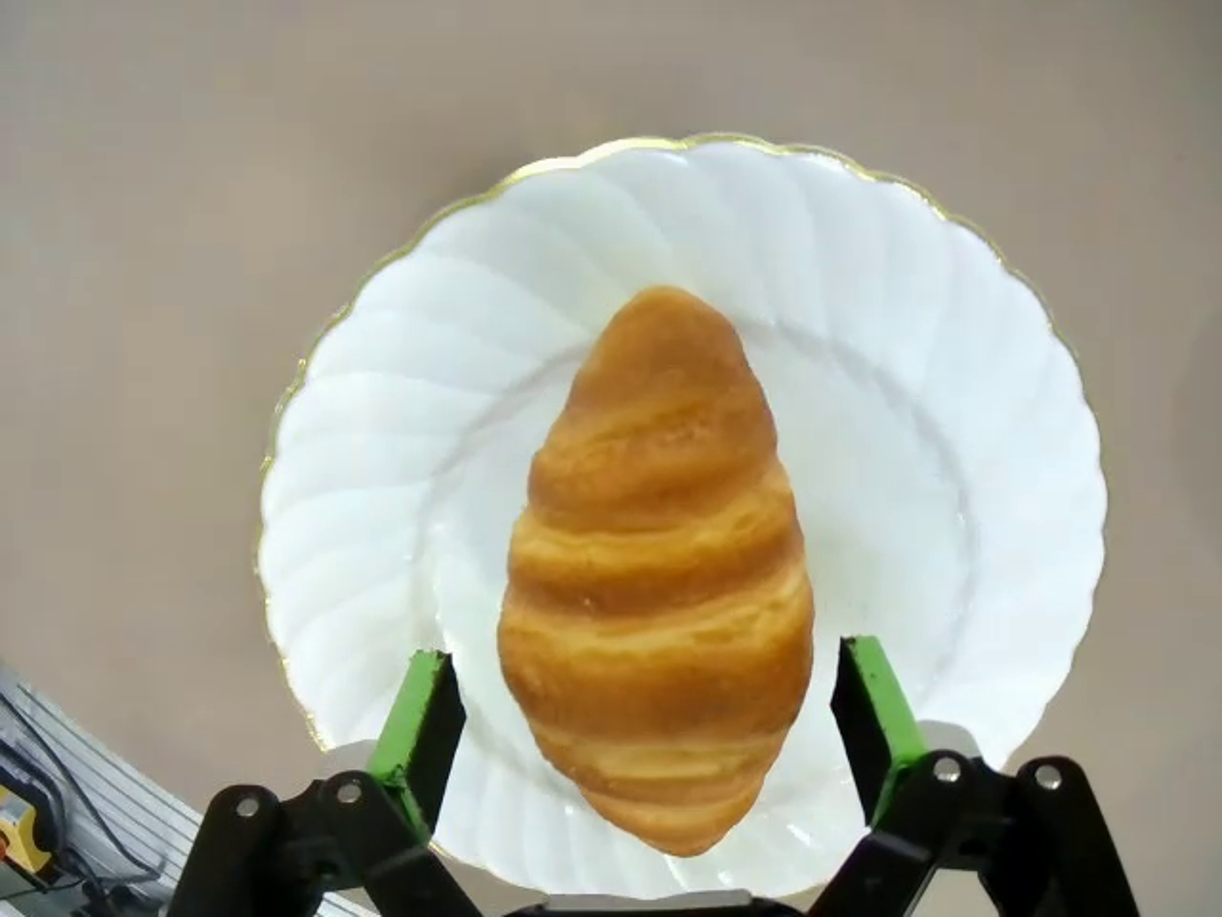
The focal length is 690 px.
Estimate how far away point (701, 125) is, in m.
0.136
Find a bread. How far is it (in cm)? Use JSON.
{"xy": [655, 631], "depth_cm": 12.4}
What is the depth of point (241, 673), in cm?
18.8
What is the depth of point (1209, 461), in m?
0.157
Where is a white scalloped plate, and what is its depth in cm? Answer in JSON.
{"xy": [936, 425], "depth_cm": 14.7}
